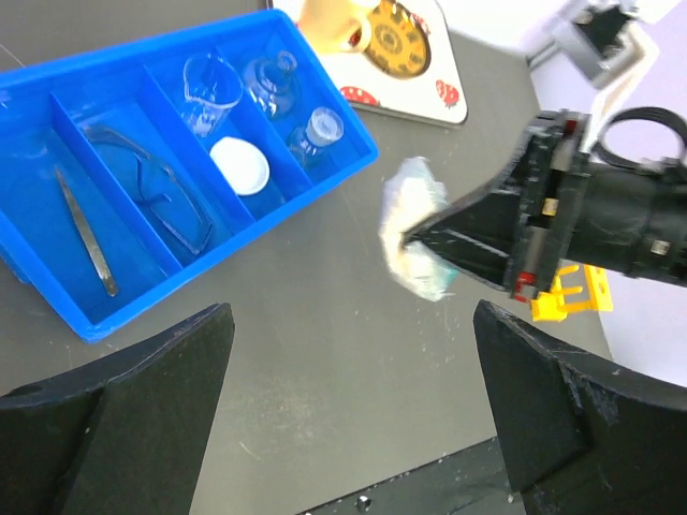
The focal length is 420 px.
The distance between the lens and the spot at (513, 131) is 81.5 centimeters.
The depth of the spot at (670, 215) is 20.1 centimeters.
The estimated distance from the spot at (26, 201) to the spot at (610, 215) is 43.7 centimeters.
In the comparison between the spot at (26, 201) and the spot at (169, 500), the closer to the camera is the spot at (169, 500).
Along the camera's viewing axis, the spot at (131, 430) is 8.3 centimeters out.
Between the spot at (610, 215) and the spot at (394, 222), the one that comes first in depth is the spot at (610, 215).
